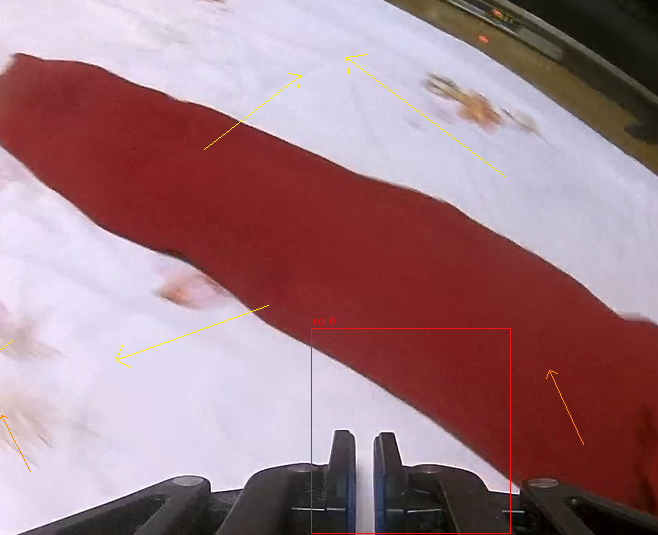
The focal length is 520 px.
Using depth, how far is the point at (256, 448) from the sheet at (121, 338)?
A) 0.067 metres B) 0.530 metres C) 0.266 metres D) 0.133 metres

A

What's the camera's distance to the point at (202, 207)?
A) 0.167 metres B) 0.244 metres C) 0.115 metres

B

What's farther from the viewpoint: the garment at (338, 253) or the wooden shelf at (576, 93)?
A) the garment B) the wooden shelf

B

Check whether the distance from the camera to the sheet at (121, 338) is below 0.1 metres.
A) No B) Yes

A

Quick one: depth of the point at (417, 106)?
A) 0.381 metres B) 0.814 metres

A

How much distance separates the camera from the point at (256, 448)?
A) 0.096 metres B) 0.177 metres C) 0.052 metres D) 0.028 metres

B

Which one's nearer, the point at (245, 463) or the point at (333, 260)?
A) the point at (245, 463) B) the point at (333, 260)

A

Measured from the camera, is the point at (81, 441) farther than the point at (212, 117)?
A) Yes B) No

B

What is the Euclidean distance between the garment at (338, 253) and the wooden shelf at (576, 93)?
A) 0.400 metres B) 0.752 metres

B

